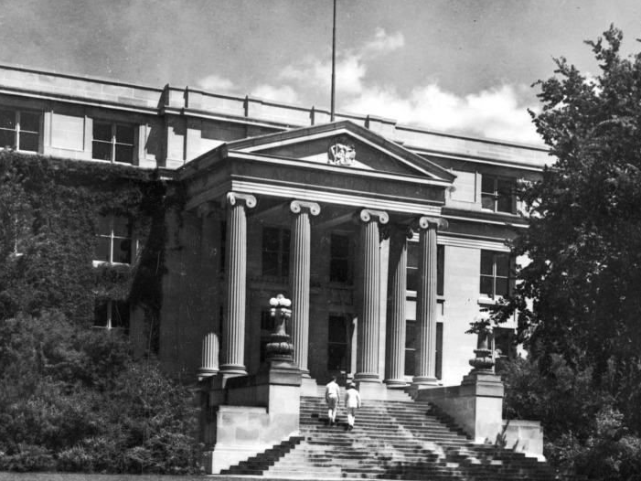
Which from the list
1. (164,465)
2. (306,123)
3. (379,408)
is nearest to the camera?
(164,465)

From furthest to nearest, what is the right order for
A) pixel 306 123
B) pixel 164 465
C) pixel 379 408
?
1. pixel 306 123
2. pixel 379 408
3. pixel 164 465

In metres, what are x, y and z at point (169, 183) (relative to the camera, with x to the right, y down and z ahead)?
(-6.21, -2.35, 49.77)

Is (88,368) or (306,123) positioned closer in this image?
(88,368)

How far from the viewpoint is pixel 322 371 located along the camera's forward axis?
5208 centimetres

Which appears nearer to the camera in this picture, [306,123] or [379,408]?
[379,408]

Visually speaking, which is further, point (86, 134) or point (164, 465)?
point (86, 134)

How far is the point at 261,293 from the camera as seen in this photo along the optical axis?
167 feet

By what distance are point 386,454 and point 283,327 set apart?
529 cm

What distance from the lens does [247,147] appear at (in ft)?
149

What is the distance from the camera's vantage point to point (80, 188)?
159 feet

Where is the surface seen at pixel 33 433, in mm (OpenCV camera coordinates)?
(-8666, 5837, 36559)

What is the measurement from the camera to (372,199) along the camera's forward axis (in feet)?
157

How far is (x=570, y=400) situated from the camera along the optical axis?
4648cm

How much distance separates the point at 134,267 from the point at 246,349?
19.2 ft

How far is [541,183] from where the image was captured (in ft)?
126

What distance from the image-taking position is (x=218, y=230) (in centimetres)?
4895

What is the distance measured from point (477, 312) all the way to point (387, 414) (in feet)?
46.1

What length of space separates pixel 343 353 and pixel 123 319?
9720 mm

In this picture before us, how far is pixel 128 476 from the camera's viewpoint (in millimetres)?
33641

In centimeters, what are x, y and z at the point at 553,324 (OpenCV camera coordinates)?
(707, 254, 3667)

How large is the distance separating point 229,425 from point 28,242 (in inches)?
477

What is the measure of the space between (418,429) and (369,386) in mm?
3739
